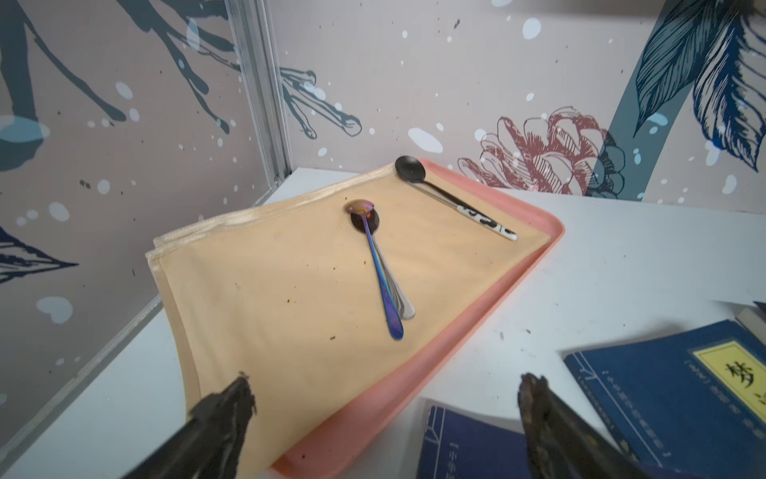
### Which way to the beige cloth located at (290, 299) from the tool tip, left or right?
Pretty sure it's left.

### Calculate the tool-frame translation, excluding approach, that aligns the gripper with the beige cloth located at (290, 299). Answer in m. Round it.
Shift 0.09 metres left and 0.08 metres down.

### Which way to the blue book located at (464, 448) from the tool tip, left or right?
Pretty sure it's right.

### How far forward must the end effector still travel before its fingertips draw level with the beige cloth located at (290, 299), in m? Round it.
Something like 0.14 metres.

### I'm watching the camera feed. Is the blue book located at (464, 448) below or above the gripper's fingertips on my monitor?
The blue book located at (464, 448) appears below the gripper's fingertips in the 2D image.

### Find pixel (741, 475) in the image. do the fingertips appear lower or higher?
In the image, the fingertips appear higher than pixel (741, 475).

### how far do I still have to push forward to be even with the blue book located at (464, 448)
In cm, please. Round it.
3 centimetres or so.

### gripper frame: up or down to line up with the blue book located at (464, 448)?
The gripper should go down.

